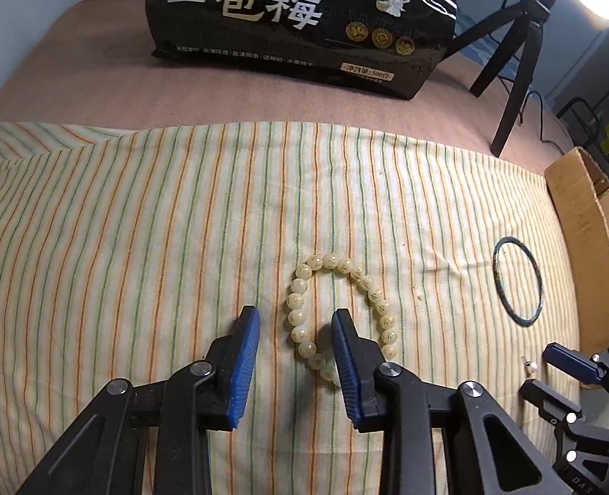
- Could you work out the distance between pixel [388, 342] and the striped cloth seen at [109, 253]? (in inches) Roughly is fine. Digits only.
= 5
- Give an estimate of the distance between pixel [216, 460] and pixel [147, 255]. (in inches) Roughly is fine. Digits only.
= 4
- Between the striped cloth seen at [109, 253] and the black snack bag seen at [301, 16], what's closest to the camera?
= striped cloth
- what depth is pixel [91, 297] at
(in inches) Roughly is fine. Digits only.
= 4
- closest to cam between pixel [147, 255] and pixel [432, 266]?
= pixel [147, 255]
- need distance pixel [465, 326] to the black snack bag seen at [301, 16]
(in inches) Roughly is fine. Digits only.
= 9
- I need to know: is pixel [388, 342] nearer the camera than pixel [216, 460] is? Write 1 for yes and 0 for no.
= 0
